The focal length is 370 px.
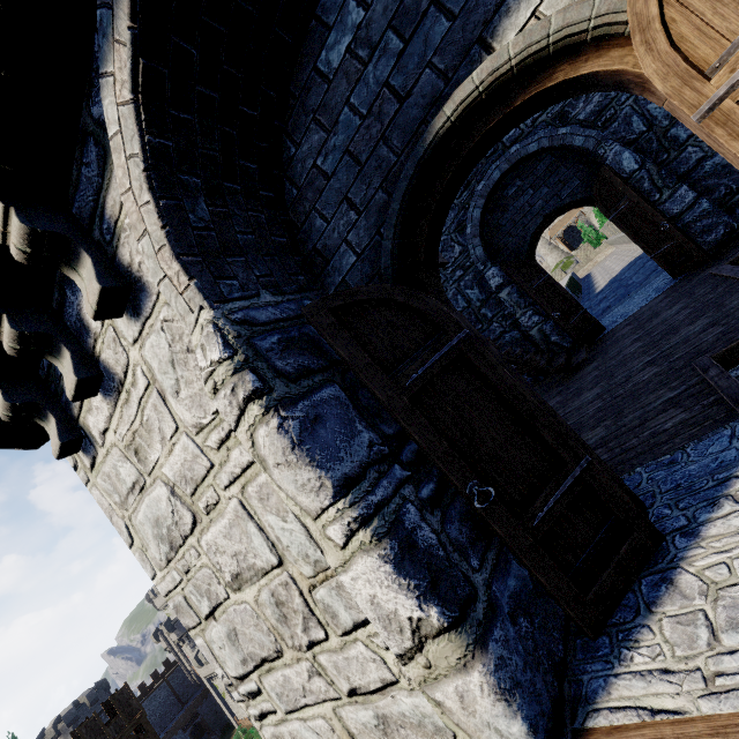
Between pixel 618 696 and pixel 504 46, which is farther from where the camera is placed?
pixel 504 46

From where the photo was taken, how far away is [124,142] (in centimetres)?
208

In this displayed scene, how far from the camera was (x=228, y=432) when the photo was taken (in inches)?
98.1

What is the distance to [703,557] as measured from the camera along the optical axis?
205 cm

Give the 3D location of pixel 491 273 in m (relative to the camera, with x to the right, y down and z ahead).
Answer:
(2.89, -2.29, 8.77)

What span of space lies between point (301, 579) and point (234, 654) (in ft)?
5.18

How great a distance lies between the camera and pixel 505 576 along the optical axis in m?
2.19

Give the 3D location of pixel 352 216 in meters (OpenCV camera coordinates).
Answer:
(-0.13, -1.16, 2.81)

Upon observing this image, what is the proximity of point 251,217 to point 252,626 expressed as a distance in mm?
3255

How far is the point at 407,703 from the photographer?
236 cm

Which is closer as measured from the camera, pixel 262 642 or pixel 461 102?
pixel 461 102

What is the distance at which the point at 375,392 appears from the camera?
2.36m

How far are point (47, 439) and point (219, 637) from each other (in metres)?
3.38

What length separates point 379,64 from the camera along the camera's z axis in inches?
95.6

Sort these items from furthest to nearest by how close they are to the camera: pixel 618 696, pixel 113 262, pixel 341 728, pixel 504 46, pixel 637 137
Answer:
pixel 637 137, pixel 341 728, pixel 113 262, pixel 504 46, pixel 618 696

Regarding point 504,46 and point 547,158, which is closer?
point 504,46

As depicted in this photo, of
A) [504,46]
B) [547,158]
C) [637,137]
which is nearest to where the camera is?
[504,46]

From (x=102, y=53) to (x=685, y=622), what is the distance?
4.20 metres

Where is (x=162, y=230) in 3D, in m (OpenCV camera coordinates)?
(-1.20, -0.80, 2.14)

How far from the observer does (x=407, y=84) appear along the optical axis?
238cm

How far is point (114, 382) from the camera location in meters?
3.06

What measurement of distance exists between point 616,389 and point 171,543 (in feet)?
18.2

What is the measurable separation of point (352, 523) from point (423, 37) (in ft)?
9.44
